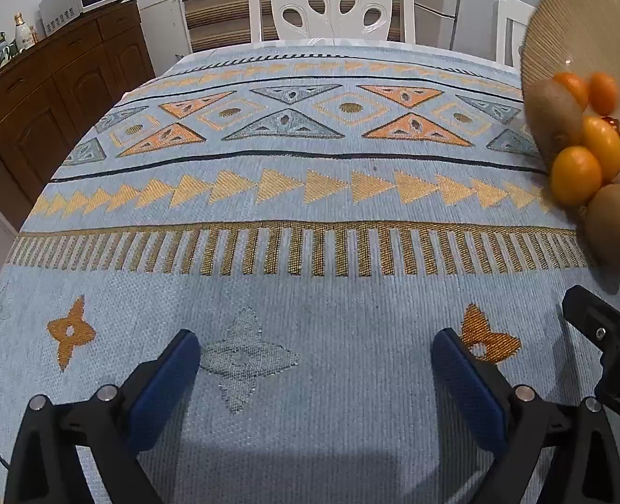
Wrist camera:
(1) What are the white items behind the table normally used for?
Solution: Sitting on
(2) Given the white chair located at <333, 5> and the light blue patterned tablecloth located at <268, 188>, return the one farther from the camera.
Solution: white chair
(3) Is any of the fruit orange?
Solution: Yes, some of the fruit is orange.
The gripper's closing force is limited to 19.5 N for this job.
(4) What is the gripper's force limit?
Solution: 19.5 N
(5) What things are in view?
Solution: Patterned tablecloth, fruit bowl, chairs, wooden cabinet, gripper
